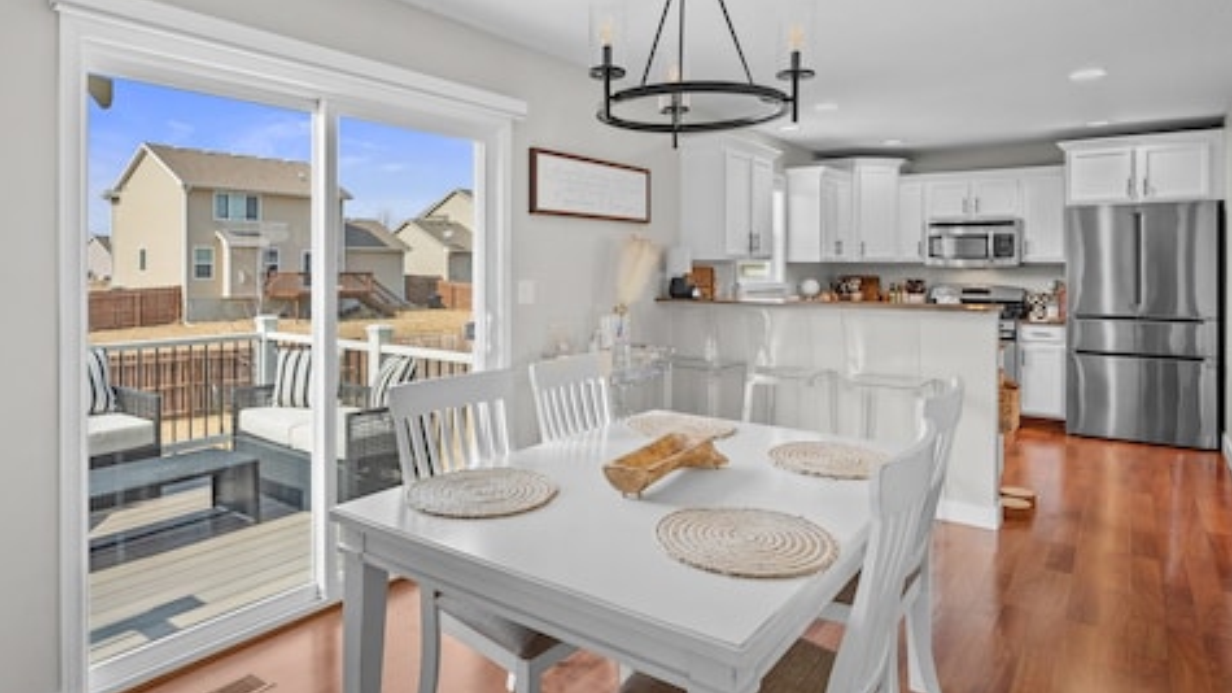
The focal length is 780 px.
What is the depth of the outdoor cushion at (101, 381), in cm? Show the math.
Endpoints: (100, 347), (102, 414)
True size ≈ 20.6 cm
Size in pixels = √((102 − 100)² + (414 − 347)²) = 67 px
Distance from the camera = focal length × true size / size in pixels = 780 × 20.6 / 67 = 239.8 cm
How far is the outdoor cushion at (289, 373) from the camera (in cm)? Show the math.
Endpoints: (293, 346), (291, 408)
True size ≈ 23.4 cm
Size in pixels = √((293 − 291)² + (408 − 346)²) = 62 px
Distance from the camera = focal length × true size / size in pixels = 780 × 23.4 / 62 = 294.4 cm
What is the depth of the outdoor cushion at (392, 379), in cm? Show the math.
Endpoints: (404, 355), (383, 409)
True size ≈ 24.4 cm
Size in pixels = √((404 − 383)² + (409 − 355)²) = 58 px
Distance from the camera = focal length × true size / size in pixels = 780 × 24.4 / 58 = 328.1 cm
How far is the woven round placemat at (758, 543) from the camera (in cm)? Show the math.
Endpoints: (656, 538), (839, 549)
True size ≈ 38.2 cm
Size in pixels = √((839 − 656)² + (549 − 538)²) = 183 px
Distance from the camera = focal length × true size / size in pixels = 780 × 38.2 / 183 = 162.8 cm
